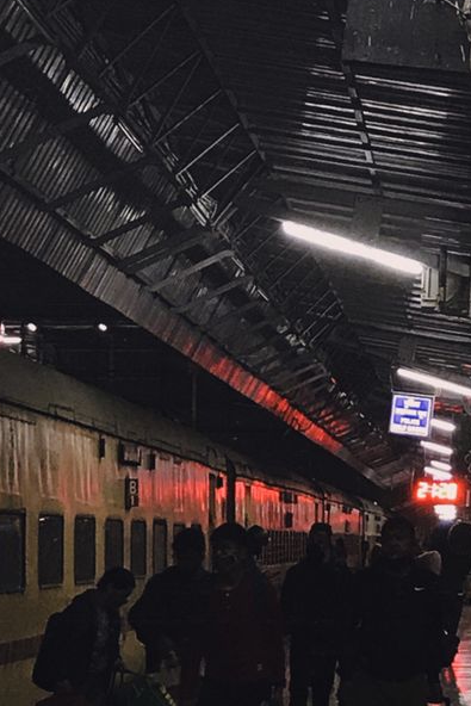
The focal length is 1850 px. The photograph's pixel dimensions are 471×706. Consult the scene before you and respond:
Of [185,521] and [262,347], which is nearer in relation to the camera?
[185,521]

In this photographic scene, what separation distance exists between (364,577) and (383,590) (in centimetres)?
16

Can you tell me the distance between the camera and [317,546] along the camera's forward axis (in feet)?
48.8

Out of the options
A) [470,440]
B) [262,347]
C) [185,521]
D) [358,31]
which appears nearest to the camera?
[358,31]

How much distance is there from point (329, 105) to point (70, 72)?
2.32m

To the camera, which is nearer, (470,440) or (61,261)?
(61,261)

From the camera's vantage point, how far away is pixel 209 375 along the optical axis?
28031mm

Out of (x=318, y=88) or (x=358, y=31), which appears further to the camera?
(x=318, y=88)

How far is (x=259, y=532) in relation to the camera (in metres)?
13.8

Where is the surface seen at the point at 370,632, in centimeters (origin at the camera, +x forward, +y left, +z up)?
(1080, -79, -163)

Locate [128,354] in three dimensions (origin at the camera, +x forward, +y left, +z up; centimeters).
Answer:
(2717, 158, -3)

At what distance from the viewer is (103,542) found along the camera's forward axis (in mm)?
17548

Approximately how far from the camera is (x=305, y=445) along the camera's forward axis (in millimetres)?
44011

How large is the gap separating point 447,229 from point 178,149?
285cm

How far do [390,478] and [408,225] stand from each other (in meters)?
55.2

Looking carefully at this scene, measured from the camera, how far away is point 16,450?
14.0 meters

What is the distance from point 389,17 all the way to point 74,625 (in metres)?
4.46

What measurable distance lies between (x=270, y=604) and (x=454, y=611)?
5.87m

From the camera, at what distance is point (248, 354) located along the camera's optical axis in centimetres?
2919

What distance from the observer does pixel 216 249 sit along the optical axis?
2156cm

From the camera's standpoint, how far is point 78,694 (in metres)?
11.5

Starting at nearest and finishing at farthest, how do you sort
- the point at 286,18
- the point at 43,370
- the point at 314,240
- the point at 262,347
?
the point at 286,18 < the point at 43,370 < the point at 314,240 < the point at 262,347

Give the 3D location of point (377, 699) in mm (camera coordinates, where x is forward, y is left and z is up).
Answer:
(10779, -826, -2016)
